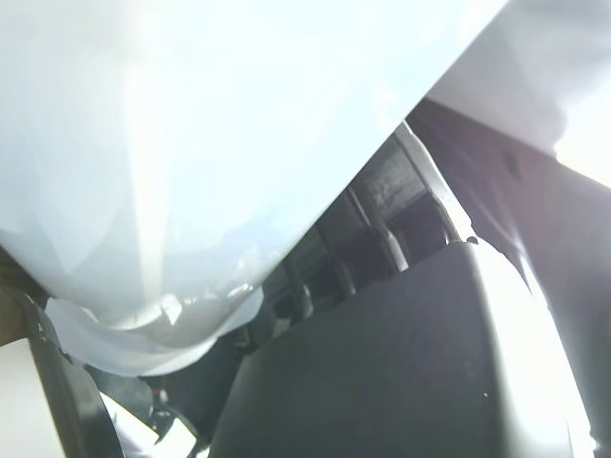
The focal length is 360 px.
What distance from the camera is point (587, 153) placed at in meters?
0.379

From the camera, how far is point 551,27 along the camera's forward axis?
30.9 centimetres

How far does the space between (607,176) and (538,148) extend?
0.078 metres

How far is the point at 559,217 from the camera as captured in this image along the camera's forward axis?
41.4cm

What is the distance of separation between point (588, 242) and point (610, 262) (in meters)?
0.031

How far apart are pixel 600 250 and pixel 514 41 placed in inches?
10.09

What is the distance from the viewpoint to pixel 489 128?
43.5cm

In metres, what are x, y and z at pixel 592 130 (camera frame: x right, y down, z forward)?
(0.300, -0.103, 0.359)

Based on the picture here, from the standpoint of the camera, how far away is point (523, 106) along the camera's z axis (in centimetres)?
38.4

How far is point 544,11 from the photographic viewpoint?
30.3 cm

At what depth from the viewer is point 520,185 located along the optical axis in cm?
43.3

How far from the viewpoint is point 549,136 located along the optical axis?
39.2 cm

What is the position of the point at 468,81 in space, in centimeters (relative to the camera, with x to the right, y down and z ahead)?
(18.4, -16.6, 40.0)

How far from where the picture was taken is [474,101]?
415 millimetres

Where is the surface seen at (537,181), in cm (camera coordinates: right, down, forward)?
(28.3, -5.8, 42.3)
